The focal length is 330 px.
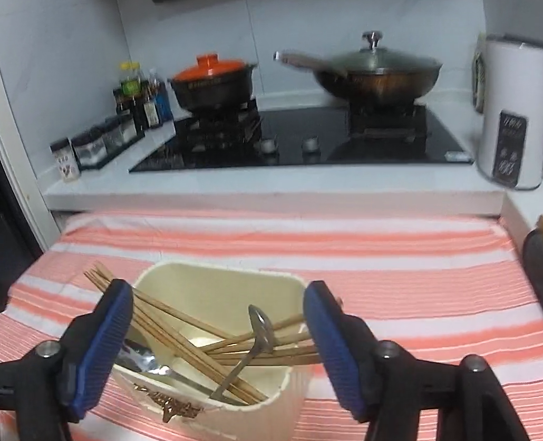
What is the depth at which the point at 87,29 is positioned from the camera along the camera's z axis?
0.773 m

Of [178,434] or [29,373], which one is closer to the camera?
[29,373]

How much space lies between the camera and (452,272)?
0.398 m

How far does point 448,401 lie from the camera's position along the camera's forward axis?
0.247 feet

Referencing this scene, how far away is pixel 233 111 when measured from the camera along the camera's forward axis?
2.628 ft

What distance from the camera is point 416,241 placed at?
1.515 ft

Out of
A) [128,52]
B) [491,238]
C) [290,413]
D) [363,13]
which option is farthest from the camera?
[128,52]

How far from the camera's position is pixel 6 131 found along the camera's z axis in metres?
0.559

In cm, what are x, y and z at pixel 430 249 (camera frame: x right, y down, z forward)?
(23.9, 4.6, 44.2)

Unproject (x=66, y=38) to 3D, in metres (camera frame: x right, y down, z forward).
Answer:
(-0.586, -0.536, 0.699)

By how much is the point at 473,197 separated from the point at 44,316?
0.716 m

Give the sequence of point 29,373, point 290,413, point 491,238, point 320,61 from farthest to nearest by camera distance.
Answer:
point 320,61, point 491,238, point 290,413, point 29,373

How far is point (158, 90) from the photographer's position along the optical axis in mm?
1007

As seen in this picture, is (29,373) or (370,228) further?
(370,228)

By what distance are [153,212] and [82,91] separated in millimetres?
545

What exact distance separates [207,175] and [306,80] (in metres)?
0.558

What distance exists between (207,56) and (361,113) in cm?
40.7

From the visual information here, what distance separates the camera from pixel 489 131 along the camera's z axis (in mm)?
447

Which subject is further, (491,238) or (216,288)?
(491,238)

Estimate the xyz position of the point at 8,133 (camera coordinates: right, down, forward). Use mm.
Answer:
(-620, -202, 564)

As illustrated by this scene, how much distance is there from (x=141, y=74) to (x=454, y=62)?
1083 mm

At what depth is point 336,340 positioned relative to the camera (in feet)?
0.314

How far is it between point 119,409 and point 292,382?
21.4 cm
